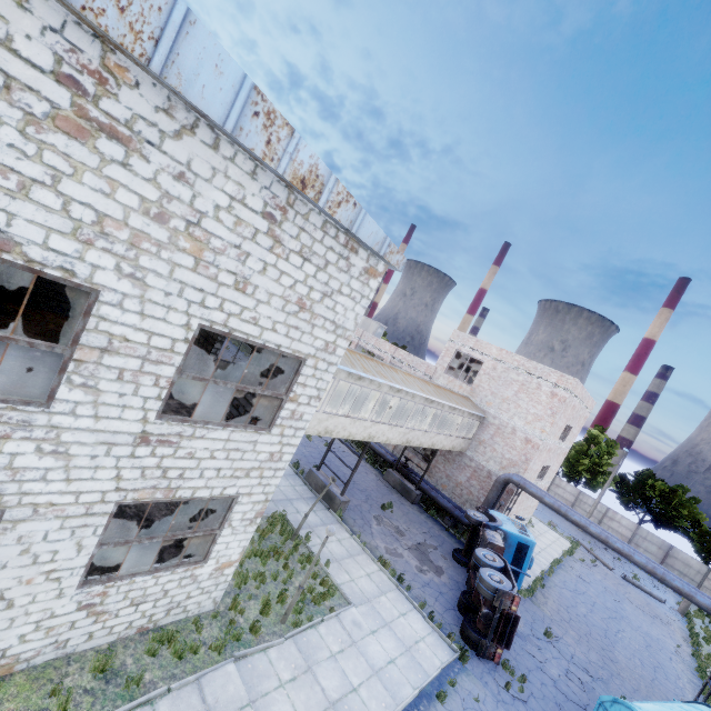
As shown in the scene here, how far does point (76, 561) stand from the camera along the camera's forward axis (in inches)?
277

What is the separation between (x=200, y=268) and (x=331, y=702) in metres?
11.4

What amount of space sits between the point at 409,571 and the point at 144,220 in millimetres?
17596

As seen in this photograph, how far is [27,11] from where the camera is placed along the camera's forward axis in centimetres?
407

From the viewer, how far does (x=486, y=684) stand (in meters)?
12.5

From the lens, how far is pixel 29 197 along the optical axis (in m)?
4.65

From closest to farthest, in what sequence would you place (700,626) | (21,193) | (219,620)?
1. (21,193)
2. (219,620)
3. (700,626)

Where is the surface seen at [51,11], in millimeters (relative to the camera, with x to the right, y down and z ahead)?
(-3572, -4043, 4180)

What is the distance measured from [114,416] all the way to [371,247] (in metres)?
6.33

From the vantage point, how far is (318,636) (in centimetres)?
1115

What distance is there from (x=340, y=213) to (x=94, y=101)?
13.9 feet

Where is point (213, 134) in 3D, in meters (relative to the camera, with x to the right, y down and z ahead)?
(-2.28, -3.55, 5.73)

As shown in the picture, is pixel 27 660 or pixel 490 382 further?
pixel 490 382

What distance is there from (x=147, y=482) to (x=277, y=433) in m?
3.01

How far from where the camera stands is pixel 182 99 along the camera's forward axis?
5191 millimetres

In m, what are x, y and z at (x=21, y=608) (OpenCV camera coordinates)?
(-6.28, 4.75, 6.68)

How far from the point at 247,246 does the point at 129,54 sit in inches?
117

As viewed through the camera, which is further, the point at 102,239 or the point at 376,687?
the point at 376,687

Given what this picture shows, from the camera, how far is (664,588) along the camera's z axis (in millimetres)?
33812

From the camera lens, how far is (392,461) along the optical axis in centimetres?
2712

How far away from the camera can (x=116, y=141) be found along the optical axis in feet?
16.4

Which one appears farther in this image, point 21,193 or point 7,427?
point 7,427

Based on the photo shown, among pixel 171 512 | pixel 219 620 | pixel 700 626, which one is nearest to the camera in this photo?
pixel 219 620
